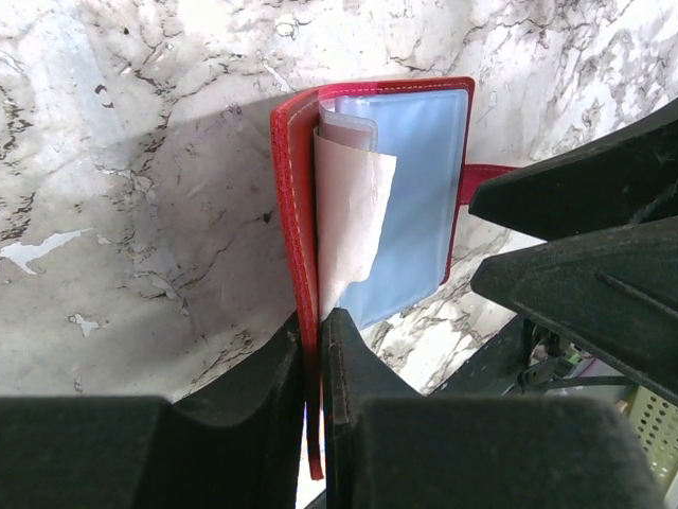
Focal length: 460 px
**Depth check: is the spot at pixel column 475, row 220 in front of the spot at pixel column 671, row 204 from the camera's point of view? Answer yes or no.**
No

**Depth check: is the spot at pixel column 363, row 60 in front of the spot at pixel column 619, row 354 from the camera's point of view? Answer yes or no.**
No

**Depth check: is the spot at pixel column 305, row 137 in front of the spot at pixel column 598, row 28 from the camera's point of view? Answer yes or no.**
Yes

**Camera-to-spot at pixel column 570, row 260 range, in cm?**
13.3 cm

**Report the point-to-point distance between the spot at pixel column 671, row 204 and the spot at pixel column 570, row 260. Give it in cm.**
8.3 cm

